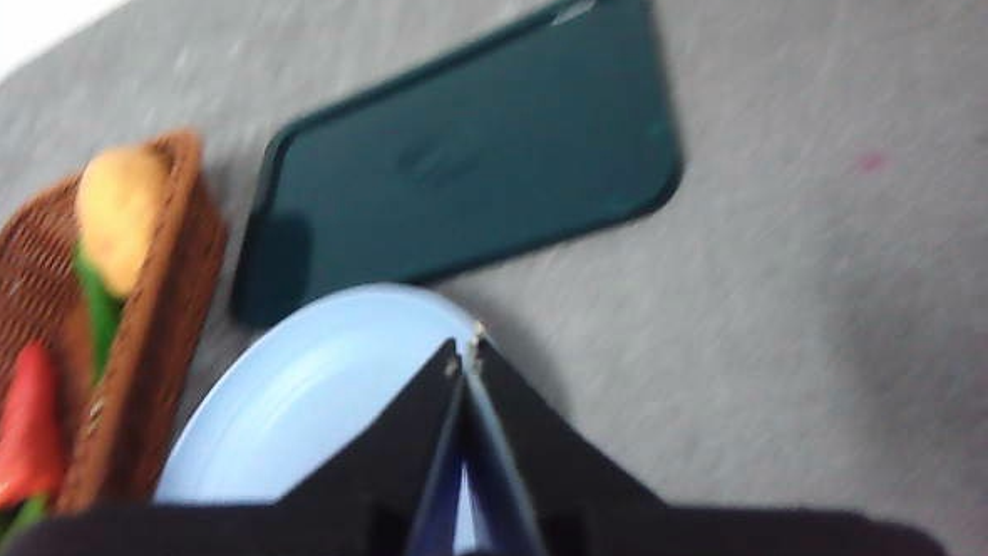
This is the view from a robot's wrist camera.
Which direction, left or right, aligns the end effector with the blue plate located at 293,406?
left

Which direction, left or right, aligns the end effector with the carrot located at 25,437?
left

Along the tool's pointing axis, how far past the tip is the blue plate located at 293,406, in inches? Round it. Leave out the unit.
8

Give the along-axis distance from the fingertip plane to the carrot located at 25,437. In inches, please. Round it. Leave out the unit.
10

